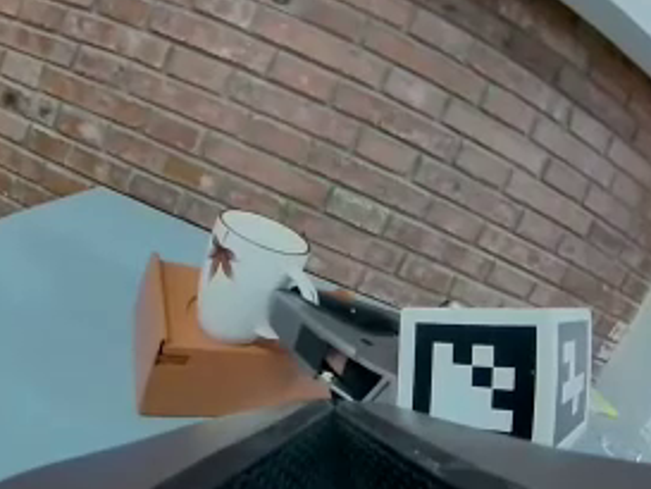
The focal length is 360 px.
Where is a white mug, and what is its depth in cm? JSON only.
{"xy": [256, 256], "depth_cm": 24.1}
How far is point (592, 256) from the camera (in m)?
0.669
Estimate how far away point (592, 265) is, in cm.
67.4
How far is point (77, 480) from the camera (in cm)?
5.9
